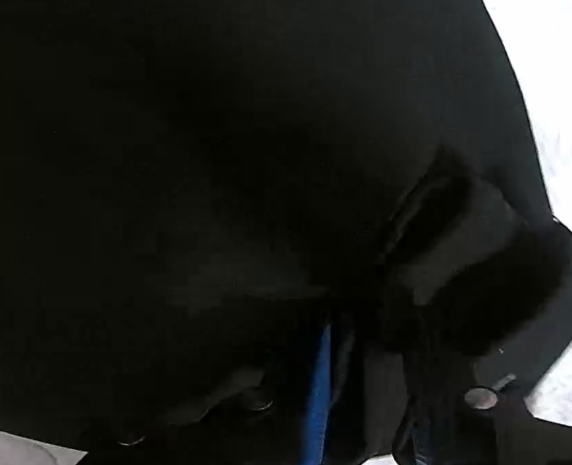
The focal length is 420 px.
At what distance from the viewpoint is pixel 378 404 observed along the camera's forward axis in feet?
0.369

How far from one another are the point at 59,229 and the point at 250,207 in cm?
4.2

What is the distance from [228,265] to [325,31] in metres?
0.056

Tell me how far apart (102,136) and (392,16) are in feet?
0.236

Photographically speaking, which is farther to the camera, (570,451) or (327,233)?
(327,233)

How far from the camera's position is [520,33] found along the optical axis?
0.473ft

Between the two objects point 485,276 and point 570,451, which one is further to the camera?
point 485,276

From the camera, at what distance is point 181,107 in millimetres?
81

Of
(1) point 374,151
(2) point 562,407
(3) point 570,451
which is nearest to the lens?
(3) point 570,451

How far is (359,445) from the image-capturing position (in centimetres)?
11.3

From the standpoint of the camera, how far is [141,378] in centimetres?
9.1

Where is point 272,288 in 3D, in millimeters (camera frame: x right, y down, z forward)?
(-4, 13, 101)

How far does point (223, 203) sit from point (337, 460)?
86mm

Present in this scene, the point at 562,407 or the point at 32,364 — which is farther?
the point at 562,407

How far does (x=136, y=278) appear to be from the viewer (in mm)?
85

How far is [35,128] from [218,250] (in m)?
0.047

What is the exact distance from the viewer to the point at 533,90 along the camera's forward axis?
0.520ft

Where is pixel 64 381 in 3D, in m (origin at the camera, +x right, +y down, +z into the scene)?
(-0.051, 0.033, 0.082)

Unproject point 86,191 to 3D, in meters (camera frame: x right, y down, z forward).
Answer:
(-0.039, -0.007, 0.075)

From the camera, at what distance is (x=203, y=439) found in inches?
2.75

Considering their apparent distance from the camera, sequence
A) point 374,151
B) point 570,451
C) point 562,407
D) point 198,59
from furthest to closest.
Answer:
point 562,407 > point 374,151 > point 198,59 > point 570,451

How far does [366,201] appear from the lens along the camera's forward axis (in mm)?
105

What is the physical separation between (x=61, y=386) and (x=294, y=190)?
0.235 feet
